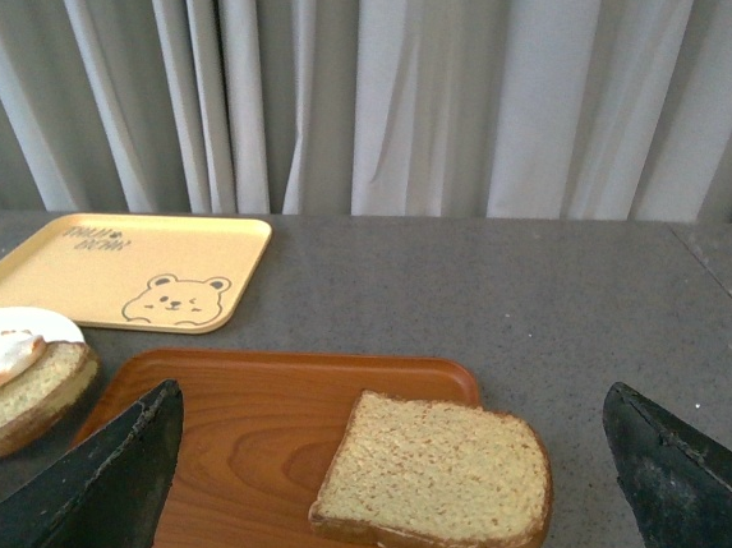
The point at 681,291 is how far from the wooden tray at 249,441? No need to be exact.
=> Straight line: 19 in.
